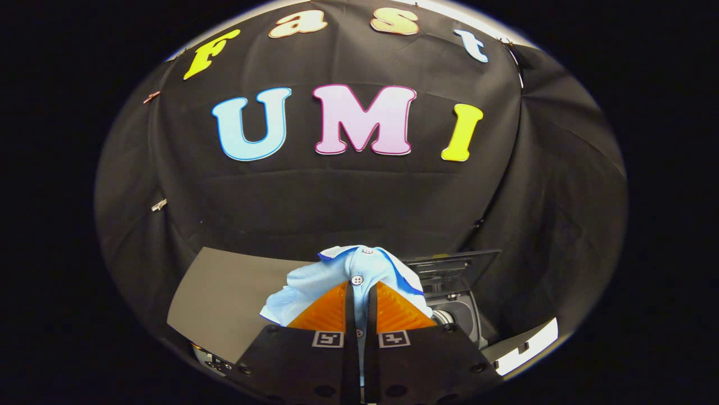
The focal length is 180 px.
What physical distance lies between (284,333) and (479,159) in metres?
0.914

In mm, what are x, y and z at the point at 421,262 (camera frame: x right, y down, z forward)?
(133, 146, 362)

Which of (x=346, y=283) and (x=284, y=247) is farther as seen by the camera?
(x=284, y=247)

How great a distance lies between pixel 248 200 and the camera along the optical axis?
2.442ft

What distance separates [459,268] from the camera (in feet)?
1.270

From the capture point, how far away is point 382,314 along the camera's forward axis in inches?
3.43

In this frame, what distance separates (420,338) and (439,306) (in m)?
0.538

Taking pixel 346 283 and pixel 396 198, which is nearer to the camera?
pixel 346 283

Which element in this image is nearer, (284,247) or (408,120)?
(408,120)

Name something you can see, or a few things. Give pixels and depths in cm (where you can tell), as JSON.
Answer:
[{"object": "washing machine", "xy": [458, 306], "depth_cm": 42.8}, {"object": "small buttoned shirt", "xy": [348, 275]}]

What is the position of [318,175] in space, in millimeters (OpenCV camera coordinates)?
(-162, -124, 716)

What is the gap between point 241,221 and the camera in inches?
31.81

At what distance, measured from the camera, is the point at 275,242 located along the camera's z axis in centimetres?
90.0

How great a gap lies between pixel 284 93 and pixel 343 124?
0.265m

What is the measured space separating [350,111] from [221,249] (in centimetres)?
117.6

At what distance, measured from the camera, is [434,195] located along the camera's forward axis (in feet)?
2.629

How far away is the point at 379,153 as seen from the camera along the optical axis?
67.9cm

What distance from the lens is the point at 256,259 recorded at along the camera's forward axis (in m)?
0.594
